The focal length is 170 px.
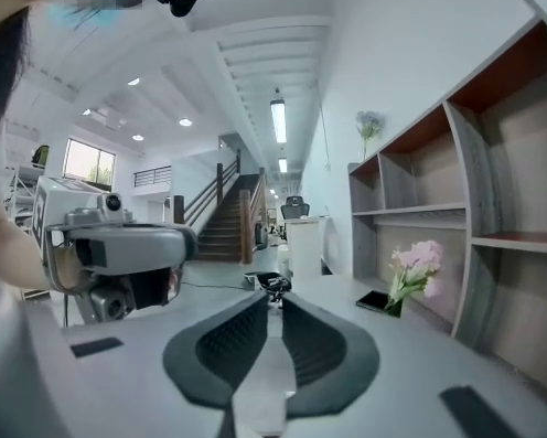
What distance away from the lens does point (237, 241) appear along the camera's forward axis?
3422mm

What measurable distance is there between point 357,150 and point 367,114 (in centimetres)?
33.2

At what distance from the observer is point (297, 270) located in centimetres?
160.6

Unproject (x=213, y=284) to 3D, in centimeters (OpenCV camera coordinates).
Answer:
(-76.5, 82.7, 200.1)

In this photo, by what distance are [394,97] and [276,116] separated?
6.543 feet

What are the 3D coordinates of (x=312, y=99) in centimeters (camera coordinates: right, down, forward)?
(59.8, -186.8, 222.3)

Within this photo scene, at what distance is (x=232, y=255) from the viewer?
3.155 meters

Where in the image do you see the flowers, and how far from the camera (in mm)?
(416,263), 295 mm

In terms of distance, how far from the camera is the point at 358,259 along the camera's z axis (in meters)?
0.779

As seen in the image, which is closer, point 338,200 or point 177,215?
point 338,200

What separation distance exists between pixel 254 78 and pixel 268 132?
150.2 centimetres

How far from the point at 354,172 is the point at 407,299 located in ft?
1.997

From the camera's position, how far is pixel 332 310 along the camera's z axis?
0.526 metres

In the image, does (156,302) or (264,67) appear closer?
(156,302)

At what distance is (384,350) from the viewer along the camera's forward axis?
0.295 meters

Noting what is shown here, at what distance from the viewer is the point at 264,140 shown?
3.601 m

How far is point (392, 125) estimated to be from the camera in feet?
1.862

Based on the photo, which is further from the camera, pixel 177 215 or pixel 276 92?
pixel 177 215
